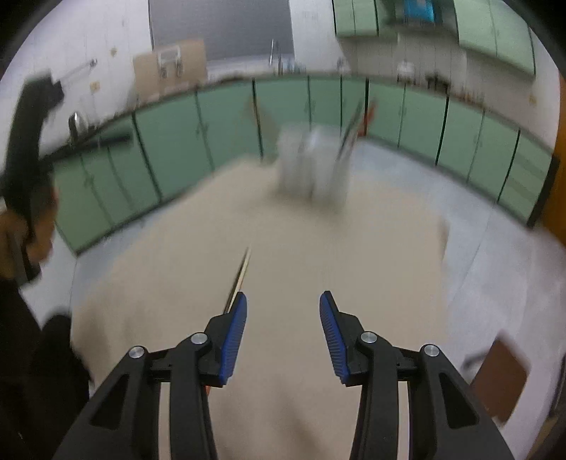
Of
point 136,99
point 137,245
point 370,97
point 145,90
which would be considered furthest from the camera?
point 370,97

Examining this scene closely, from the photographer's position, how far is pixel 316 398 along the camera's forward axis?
0.179m

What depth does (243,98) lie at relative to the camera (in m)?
1.313

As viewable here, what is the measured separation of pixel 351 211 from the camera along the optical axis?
39.6cm

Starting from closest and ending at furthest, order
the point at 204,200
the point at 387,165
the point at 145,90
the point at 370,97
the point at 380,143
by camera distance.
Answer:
the point at 204,200 → the point at 145,90 → the point at 387,165 → the point at 370,97 → the point at 380,143

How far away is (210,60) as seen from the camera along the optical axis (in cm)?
135.5

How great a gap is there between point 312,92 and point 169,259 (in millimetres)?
1839

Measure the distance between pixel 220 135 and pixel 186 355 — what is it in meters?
1.618

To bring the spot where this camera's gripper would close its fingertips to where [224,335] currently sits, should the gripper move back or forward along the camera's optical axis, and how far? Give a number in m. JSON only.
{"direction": "back", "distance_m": 0.047}

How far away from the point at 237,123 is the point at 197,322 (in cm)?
153.6

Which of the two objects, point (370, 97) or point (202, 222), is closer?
point (202, 222)

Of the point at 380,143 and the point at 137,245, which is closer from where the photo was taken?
the point at 137,245

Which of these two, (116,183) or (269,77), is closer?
(116,183)

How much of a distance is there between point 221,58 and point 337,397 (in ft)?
7.448

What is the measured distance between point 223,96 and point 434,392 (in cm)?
165.3

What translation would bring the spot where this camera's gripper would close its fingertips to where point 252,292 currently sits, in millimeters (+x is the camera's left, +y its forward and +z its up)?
(41, 155, -32)

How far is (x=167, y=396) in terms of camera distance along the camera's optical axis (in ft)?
0.579

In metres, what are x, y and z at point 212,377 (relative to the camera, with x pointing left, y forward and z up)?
(0.024, 0.061, -0.047)

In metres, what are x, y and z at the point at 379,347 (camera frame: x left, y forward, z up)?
(-0.036, 0.068, -0.040)

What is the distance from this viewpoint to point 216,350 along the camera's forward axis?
73 mm

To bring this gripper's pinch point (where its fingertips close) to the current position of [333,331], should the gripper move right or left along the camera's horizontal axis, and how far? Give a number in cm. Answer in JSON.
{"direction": "right", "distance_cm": 2.1}

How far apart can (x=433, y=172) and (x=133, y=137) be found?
2.463 m

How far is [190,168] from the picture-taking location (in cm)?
141.8

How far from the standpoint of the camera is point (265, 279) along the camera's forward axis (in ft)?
0.981

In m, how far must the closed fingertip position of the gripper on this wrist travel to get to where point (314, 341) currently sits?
0.131

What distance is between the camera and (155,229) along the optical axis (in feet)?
1.336

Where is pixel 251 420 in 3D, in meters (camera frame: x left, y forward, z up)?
(0.032, 0.164, -0.183)
